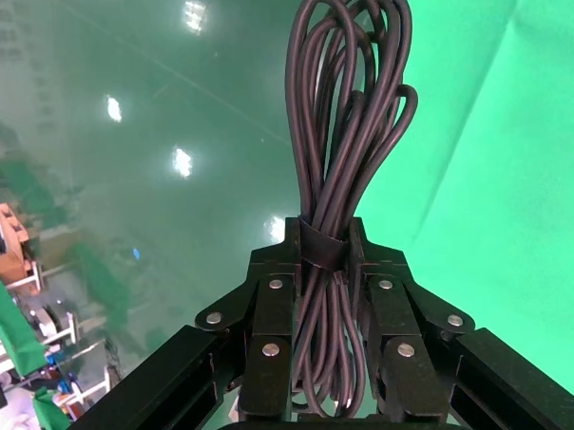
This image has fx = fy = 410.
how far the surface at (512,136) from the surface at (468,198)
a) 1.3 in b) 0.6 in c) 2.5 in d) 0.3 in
c)
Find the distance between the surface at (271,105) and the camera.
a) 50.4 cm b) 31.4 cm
a)
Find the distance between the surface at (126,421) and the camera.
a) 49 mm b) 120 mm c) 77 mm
c)
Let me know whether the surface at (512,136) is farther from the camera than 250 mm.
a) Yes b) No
a)
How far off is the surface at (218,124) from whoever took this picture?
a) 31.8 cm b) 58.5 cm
b)
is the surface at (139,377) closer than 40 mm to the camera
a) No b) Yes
a)
